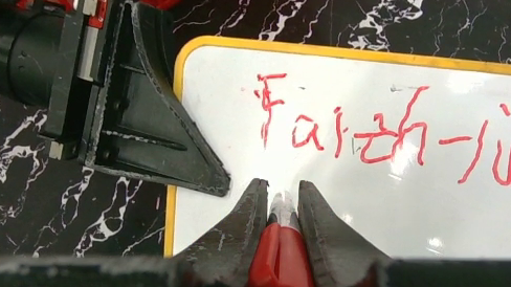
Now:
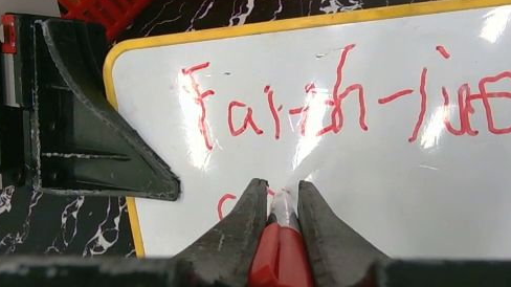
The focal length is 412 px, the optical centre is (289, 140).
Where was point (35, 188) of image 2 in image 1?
[86, 163]
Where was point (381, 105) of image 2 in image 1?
[440, 145]
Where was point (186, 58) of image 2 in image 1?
[265, 65]
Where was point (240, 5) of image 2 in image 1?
[270, 23]
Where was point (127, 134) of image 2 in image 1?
[188, 125]
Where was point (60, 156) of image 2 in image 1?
[119, 136]
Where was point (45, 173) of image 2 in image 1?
[100, 150]
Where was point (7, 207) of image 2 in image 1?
[2, 178]
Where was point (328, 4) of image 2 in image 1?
[356, 39]
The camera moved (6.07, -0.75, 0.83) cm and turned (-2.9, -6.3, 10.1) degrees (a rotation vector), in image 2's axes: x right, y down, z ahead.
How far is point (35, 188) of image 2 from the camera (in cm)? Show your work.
Match in image 1: (86, 163)
Lens distortion: small
Without the rotation = (86, 163) rotated by (2.9, 6.3, -10.1) degrees = (145, 171)
Parallax in x = 145 - 35 = 110 px
Pixels from centre = 145 - 289 = -144 px
Depth = (focal length × move right - pixels from centre × move ahead) / parallax = (412 × 6.07 - (-144) × 0.83) / 110 = (2500.84 - (-119.52)) / 110 = 2620.36 / 110 = 23.8 cm
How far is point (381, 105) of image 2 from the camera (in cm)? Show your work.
Match in image 1: (440, 145)
Lens distortion: small
Without the rotation = (440, 145) rotated by (2.9, 6.3, -10.1) degrees = (491, 92)
Parallax in x = 491 - 381 = 110 px
Pixels from centre = 491 - 289 = 202 px
Depth = (focal length × move right - pixels from centre × move ahead) / parallax = (412 × 6.07 - 202 × 0.83) / 110 = (2500.84 - 167.66) / 110 = 2333.18 / 110 = 21.2 cm
